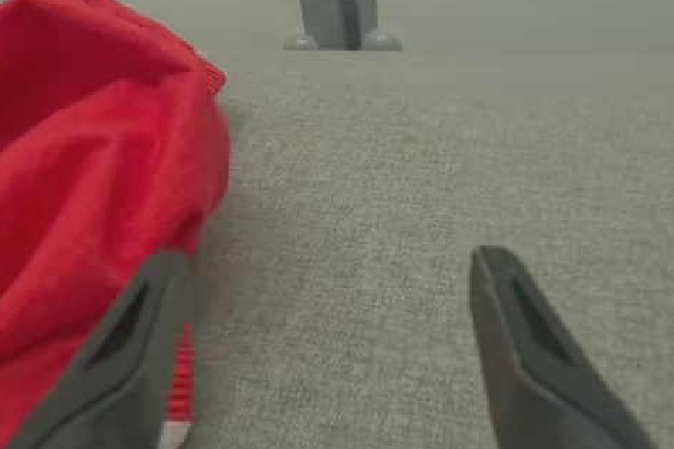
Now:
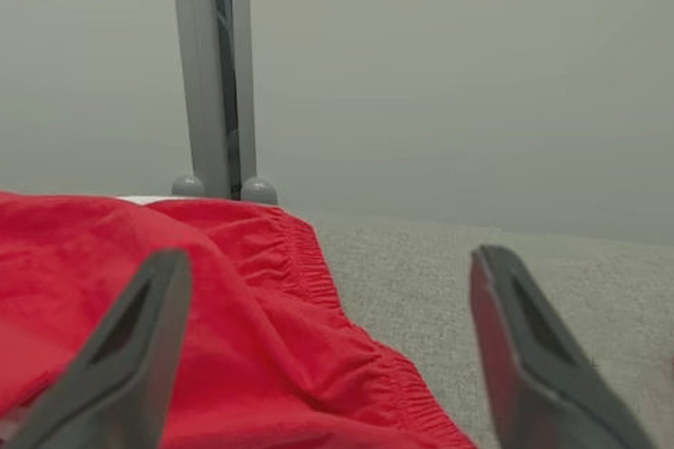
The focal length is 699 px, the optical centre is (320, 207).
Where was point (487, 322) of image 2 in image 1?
on the gripper
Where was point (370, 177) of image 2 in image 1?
[515, 18]
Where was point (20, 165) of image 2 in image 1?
hidden
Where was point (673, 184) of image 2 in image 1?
out of view
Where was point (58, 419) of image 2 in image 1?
on the gripper
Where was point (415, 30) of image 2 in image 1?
out of view
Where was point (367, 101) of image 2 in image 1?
out of view
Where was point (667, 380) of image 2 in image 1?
out of view
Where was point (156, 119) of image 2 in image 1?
out of view
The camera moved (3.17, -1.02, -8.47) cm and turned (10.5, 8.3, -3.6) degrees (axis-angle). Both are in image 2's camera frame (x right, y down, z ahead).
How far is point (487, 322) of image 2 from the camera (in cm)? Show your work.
Same point in image 1: it moves with the camera, so can't triangulate
Depth by eye ≈ 9.4 cm
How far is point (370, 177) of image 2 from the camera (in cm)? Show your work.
Same point in image 1: (515, 18)
Lens distortion: small
Without the rotation = (515, 18) rotated by (-10.5, -8.3, 3.6) degrees = (412, 163)
Shift in x = 412 - 370 = 42 px
Pixels from centre = 412 - 320 = 92 px
Depth = (focal length * move right - pixels from centre * move ahead) / shift = (699 * 3.17 - 92 * (-8.47)) / 42 = (2215.83 - (-779.24)) / 42 = 2995.07 / 42 = 71.3 cm
